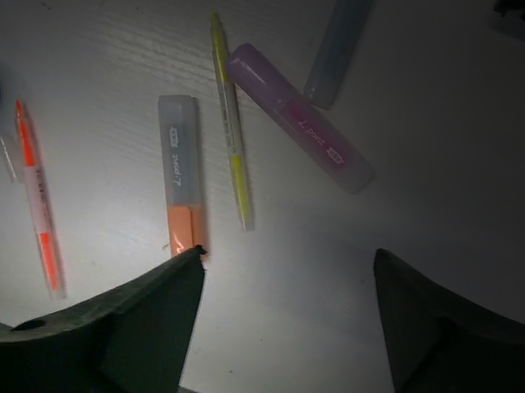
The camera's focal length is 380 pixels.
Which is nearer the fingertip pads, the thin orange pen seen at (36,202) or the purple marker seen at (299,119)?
It's the purple marker.

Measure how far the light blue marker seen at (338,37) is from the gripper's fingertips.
Distance is 0.153 m.

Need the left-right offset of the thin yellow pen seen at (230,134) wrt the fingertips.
From here, 0.044 m left.

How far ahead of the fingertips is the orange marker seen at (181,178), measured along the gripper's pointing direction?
Approximately 0.099 m.

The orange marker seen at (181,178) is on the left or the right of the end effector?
Left!

